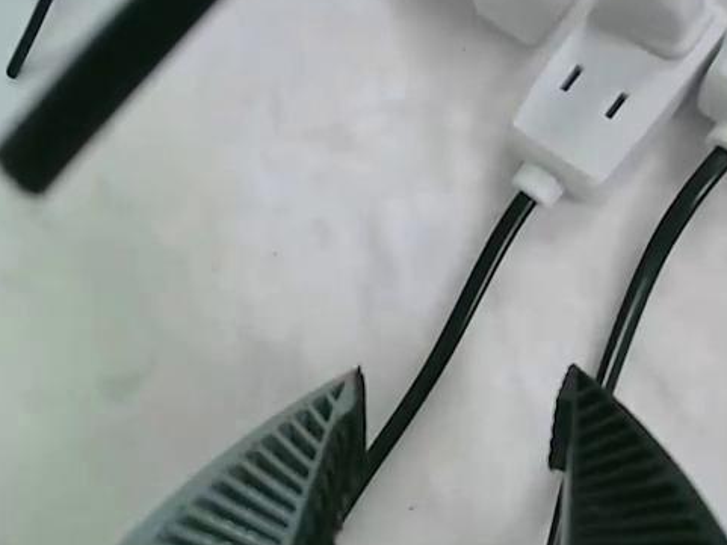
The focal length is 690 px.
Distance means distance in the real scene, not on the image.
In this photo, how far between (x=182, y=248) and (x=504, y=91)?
8.8 centimetres

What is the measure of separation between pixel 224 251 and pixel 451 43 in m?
0.075

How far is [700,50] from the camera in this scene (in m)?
0.130

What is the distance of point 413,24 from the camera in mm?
166

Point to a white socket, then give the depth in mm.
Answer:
[611, 95], 134 mm

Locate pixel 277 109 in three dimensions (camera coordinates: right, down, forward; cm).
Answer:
(-2.2, -4.1, 17.3)

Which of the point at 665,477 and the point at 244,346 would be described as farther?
the point at 244,346

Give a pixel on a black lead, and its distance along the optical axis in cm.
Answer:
[442, 344], 15.2 cm

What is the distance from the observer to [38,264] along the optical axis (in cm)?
18.6

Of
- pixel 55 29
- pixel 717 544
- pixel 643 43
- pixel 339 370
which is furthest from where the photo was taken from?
pixel 55 29

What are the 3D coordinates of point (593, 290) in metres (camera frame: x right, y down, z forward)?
(0.050, 0.004, 0.147)

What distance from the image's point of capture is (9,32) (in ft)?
0.656

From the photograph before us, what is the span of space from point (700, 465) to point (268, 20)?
0.145 meters

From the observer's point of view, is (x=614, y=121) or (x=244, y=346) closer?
(x=614, y=121)

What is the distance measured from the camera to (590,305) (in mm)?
147

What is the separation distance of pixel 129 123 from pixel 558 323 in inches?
4.79

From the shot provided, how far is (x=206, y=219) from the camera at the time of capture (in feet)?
0.573

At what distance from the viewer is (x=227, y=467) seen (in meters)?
0.104

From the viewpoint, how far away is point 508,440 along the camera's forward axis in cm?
14.8
